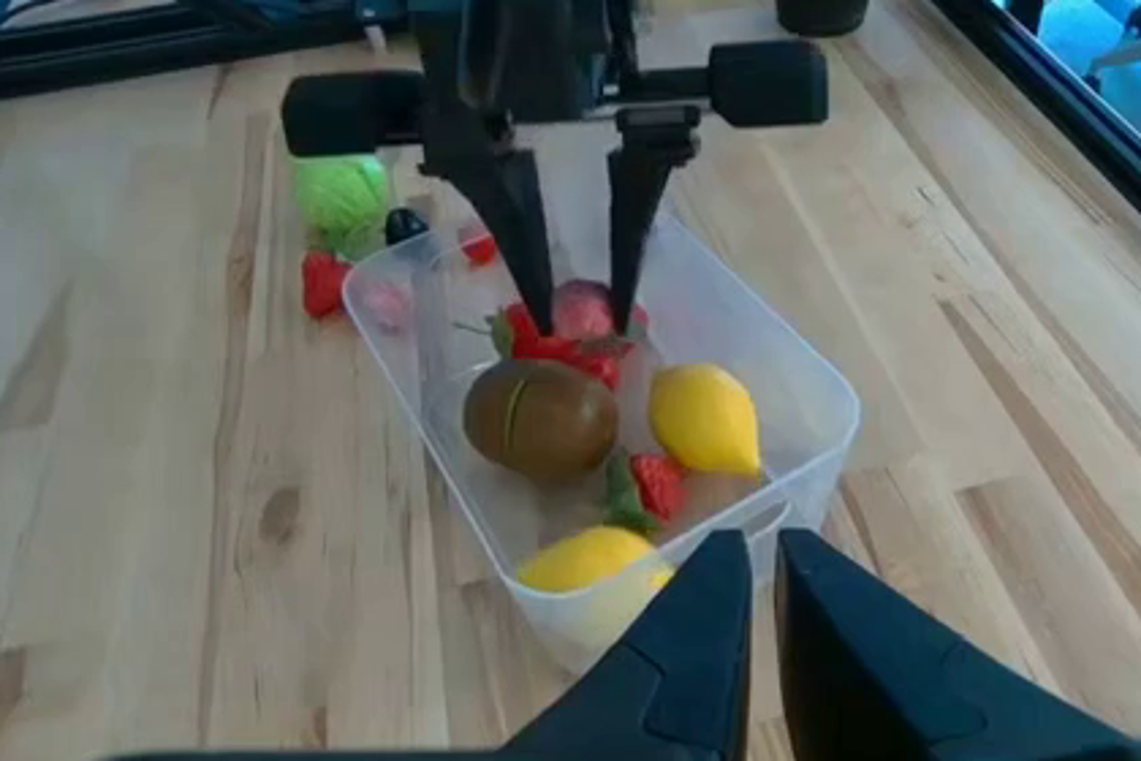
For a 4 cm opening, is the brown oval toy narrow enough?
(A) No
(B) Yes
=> (A)
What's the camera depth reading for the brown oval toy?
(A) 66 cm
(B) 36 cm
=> (B)
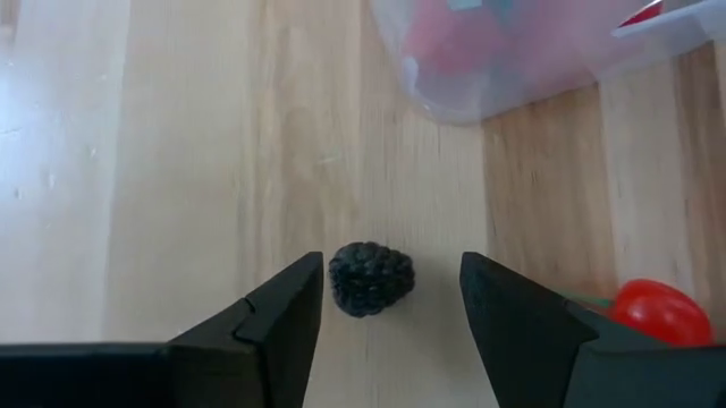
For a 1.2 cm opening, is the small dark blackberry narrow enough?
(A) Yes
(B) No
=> (B)
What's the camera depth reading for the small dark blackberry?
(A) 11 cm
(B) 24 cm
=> (A)
